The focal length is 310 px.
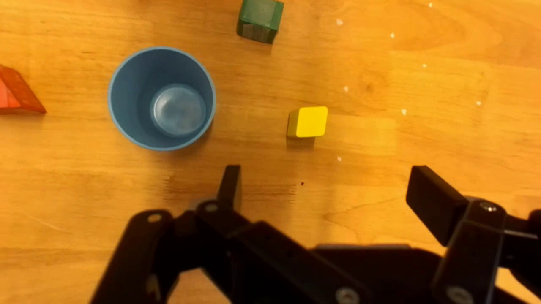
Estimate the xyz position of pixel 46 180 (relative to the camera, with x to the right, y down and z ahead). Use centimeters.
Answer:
(-21.9, 2.6, 30.4)

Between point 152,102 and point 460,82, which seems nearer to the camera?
point 152,102

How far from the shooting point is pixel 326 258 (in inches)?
3.42

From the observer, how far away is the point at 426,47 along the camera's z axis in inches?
14.07

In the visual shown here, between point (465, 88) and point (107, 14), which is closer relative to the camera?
point (107, 14)

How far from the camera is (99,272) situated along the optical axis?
0.308 metres

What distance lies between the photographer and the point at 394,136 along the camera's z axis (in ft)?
1.156

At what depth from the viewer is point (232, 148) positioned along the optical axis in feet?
1.074

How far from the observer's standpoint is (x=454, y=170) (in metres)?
0.361

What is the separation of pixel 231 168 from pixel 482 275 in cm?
10.5

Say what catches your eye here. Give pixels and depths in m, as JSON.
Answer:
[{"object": "yellow block", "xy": [312, 121], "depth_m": 0.304}]

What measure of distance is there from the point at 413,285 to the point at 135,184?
0.290m

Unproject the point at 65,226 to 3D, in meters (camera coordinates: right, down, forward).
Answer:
(-0.201, 0.072, 0.305)

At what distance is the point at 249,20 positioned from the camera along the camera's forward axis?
0.290 m

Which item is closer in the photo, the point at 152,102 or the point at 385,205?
the point at 152,102

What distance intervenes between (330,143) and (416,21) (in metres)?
0.173

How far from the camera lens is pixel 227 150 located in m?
0.327

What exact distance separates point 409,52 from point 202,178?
0.892 ft
